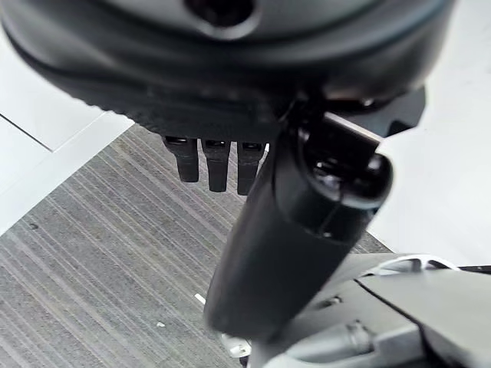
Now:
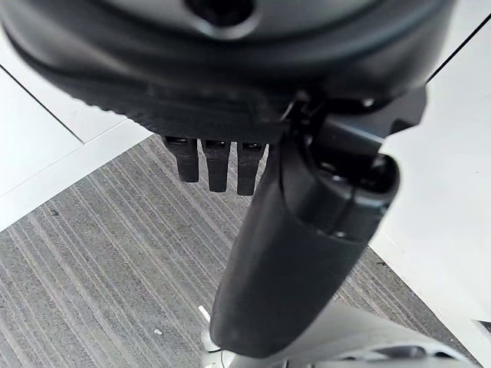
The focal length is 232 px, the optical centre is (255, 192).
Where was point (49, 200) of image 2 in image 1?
[26, 214]
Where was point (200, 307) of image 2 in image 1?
[197, 295]
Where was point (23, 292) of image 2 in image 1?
[16, 309]
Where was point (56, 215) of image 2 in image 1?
[36, 228]
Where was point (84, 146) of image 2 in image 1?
[54, 153]
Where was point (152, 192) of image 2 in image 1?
[130, 192]
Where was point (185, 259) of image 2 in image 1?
[175, 253]
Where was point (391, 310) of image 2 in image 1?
hidden
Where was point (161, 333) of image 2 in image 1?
[164, 326]
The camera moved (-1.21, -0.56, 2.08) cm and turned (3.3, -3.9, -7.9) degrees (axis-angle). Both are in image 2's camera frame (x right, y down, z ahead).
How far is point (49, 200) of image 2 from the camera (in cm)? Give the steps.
Same point in image 1: (26, 214)
Lens distortion: small
With the camera's turn undone = (26, 214) rotated by (-3.3, 3.9, 7.9) degrees = (53, 197)
Shift in x = 53 − 49 = 4 px, too small to triangulate
Depth by eye ≈ 63.4 cm
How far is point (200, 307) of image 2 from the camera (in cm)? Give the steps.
Same point in image 1: (197, 295)
Lens distortion: small
With the camera's turn undone = (197, 295) rotated by (-3.3, 3.9, 7.9) degrees = (198, 301)
Shift in y = 301 − 307 = -6 px, too small to triangulate
Depth by eye ≈ 59.1 cm
